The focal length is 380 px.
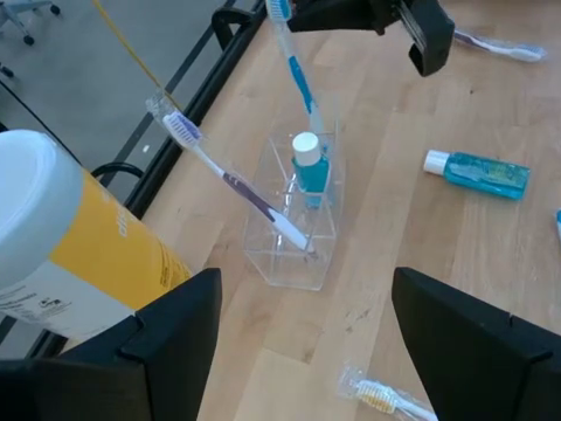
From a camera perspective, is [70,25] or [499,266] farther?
[70,25]

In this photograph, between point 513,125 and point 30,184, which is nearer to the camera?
point 30,184

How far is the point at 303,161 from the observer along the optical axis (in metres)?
0.337

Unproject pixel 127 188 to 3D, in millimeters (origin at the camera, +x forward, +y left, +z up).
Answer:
(1692, 691, 97)

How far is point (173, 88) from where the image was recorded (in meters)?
2.052

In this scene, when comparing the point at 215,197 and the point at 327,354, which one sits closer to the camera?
the point at 327,354

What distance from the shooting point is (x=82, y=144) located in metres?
2.029

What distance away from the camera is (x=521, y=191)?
1.130 ft

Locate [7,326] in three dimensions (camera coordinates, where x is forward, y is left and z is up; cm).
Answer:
(148.9, 111.0, -47.3)

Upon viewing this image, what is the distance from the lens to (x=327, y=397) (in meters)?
0.303

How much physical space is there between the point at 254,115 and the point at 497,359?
473 mm

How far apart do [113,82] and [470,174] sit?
238.1 centimetres

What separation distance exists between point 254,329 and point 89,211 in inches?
7.25

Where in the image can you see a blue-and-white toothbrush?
(293, 66)

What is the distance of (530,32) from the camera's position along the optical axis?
1.519 feet

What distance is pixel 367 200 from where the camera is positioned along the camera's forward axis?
39.3 centimetres

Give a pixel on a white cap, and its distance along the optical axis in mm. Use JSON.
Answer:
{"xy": [306, 146], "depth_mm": 328}

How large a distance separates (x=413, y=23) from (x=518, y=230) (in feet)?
0.663

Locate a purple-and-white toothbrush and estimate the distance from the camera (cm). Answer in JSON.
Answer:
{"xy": [233, 181], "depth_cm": 31.2}

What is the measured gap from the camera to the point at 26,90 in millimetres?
2511
